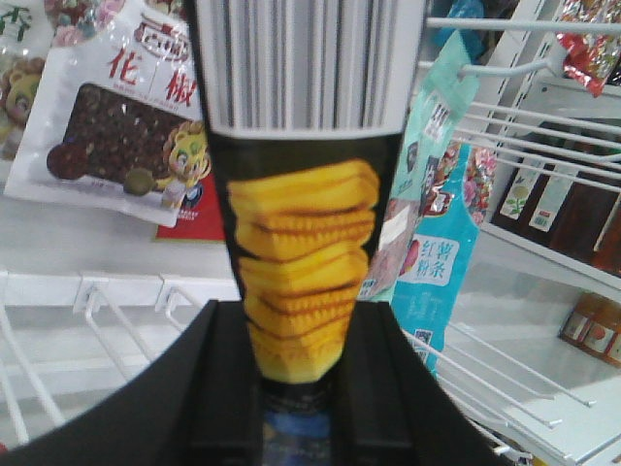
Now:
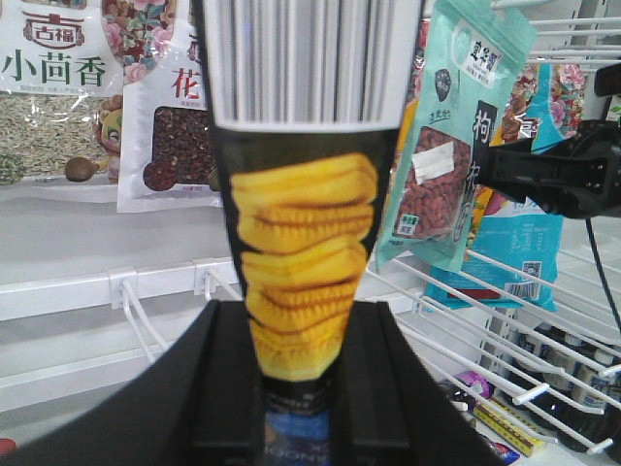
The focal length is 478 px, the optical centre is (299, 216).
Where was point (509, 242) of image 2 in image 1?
[407, 307]
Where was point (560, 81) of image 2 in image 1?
[476, 163]
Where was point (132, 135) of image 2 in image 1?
[46, 107]
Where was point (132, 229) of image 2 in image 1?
[13, 220]
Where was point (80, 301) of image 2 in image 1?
out of view
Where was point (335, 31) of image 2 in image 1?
moved
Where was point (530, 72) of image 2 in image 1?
[452, 149]
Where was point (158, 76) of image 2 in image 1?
[94, 48]
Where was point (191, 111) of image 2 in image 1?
[123, 97]
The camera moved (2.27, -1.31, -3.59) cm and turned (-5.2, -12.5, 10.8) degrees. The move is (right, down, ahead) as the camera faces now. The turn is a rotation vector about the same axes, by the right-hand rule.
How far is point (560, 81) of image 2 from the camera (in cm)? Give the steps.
Match in image 1: (476, 163)
Lens distortion: small
Without the rotation = (476, 163) rotated by (5.2, 12.5, -10.8) degrees = (592, 62)
Disparity in x = 592 − 560 = 32 px
Pixels from centre = 592 − 299 = 293 px
Depth = (focal length × move right − pixels from centre × move ahead) ÷ disparity = (478 × 2.27 − 293 × (-3.59)) ÷ 32 = (1085.06 − (-1051.87)) ÷ 32 = 2136.93 ÷ 32 = 66.8 cm
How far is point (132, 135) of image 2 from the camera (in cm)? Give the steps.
Match in image 1: (46, 107)
Lens distortion: small
Without the rotation = (46, 107) rotated by (5.2, 12.5, -10.8) degrees = (145, 109)
Disparity in y = 109 − 135 = -26 px
Pixels from centre = 109 − 216 = -107 px
Depth = (focal length × move down − pixels from centre × move ahead) ÷ disparity = (478 × (-1.31) − (-107) × (-3.59)) ÷ (-26) = (-626.18 − 384.13) ÷ (-26) = -1010.31 ÷ (-26) = 38.9 cm
